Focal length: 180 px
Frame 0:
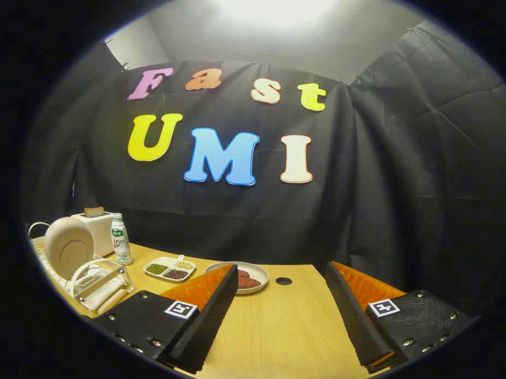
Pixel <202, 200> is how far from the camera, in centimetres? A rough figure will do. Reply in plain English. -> Somewhere near 81 cm.
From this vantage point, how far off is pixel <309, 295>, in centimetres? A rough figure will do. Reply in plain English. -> 34 cm.
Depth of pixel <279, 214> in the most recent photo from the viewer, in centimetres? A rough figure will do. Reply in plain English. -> 82 cm, roughly.
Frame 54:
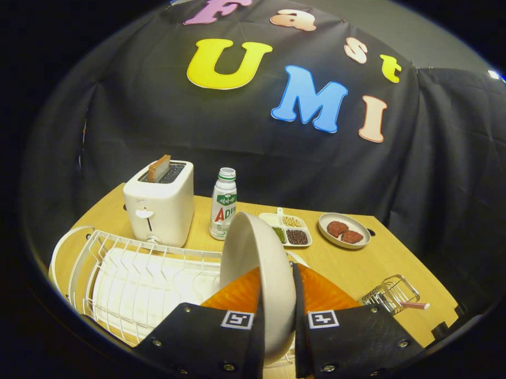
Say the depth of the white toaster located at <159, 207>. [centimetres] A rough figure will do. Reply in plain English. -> Looks like 29 cm.
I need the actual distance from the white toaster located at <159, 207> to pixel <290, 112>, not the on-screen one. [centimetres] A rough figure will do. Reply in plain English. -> Looks like 63 cm.
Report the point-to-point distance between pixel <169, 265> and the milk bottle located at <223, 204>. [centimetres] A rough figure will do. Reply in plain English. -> roughly 19 cm
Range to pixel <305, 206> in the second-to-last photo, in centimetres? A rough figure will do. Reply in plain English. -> Estimated at 83 cm.
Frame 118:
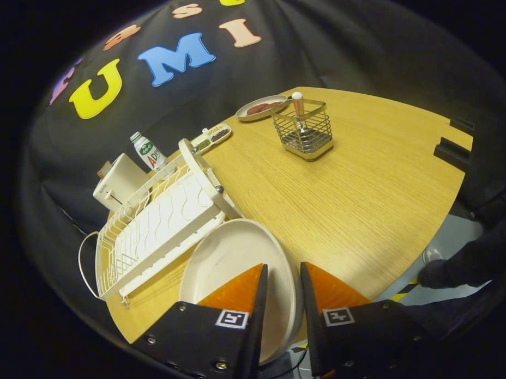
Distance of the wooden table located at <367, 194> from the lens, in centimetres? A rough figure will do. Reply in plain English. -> The wooden table located at <367, 194> sits about 21 cm away.
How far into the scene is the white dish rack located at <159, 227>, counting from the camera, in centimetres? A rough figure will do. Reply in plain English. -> I'd estimate 35 cm.
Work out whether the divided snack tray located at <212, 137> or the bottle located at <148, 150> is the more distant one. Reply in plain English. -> The divided snack tray lies farther out.
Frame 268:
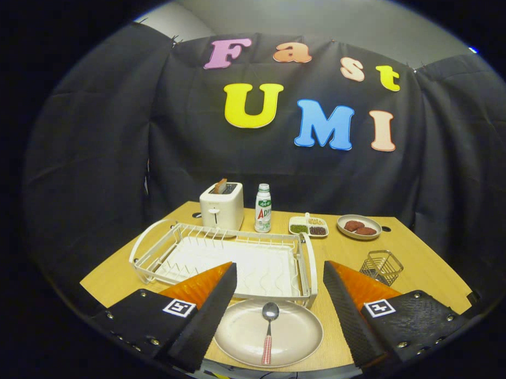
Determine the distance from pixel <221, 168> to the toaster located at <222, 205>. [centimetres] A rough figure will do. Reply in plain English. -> It comes to 45 cm.
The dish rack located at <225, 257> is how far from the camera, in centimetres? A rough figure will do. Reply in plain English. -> About 48 cm.
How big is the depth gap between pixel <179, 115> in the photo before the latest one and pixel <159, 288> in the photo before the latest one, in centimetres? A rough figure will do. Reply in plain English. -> Around 48 cm deeper.
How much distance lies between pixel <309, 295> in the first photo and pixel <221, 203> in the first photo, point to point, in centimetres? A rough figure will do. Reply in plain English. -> 59 cm
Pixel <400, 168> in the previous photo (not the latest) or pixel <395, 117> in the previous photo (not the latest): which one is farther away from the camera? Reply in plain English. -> Probably pixel <395, 117> in the previous photo (not the latest).
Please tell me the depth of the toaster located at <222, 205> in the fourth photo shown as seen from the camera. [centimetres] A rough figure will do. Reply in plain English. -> 55 cm from the camera.
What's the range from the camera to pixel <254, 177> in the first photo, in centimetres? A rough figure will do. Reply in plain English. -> Close to 85 cm.
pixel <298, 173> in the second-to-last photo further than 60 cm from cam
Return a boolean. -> false
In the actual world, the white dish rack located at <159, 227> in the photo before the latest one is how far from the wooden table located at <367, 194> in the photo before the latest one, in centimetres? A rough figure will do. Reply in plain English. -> 40 cm or so.
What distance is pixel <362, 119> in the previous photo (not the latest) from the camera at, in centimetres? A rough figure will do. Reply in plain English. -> Approximately 32 cm.
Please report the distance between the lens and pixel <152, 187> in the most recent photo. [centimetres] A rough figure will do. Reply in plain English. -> The depth is 101 cm.
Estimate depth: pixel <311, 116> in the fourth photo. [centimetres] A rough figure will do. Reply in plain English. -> Roughly 86 cm from the viewpoint.
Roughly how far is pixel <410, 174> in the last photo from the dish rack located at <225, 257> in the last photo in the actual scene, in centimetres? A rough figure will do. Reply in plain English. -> I'd say 117 cm.
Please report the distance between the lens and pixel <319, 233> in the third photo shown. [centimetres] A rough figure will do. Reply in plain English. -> Around 21 cm.
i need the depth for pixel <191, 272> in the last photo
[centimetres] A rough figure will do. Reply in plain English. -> Estimated at 41 cm.
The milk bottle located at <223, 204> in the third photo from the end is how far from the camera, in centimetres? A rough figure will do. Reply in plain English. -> That's 36 cm.
